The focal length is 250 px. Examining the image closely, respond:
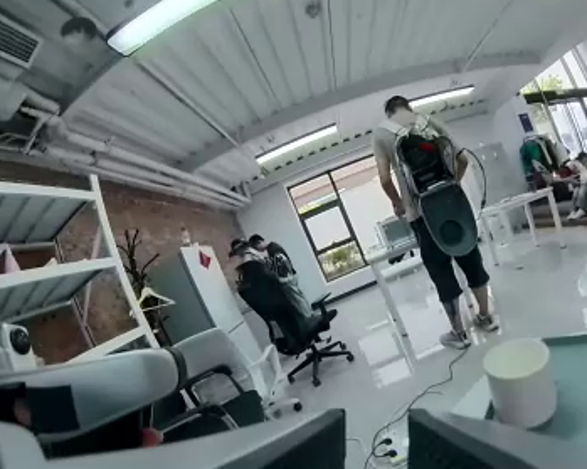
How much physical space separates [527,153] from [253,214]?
560.4 cm

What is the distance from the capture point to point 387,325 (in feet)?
7.998

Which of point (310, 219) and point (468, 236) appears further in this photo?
point (310, 219)

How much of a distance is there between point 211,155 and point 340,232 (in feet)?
7.872

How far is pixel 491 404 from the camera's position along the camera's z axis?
224 mm

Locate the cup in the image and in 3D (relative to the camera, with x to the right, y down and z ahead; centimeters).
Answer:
(520, 382), at (22.9, 15.0, 16.4)

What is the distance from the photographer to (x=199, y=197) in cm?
411.5

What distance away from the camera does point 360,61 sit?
2.732 meters

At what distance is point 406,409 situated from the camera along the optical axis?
42.11 inches

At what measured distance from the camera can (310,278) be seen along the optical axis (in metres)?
4.685

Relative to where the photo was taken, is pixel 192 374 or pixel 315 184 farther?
pixel 315 184

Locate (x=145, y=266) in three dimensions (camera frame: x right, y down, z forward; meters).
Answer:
(-1.140, 0.206, 1.934)

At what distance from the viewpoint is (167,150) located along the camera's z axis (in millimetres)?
3226

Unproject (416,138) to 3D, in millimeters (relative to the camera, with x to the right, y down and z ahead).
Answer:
(687, -596, 1376)

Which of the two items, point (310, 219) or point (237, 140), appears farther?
point (310, 219)

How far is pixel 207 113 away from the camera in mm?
2884

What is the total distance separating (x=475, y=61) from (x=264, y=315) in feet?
13.864

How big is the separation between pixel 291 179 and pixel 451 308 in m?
3.875
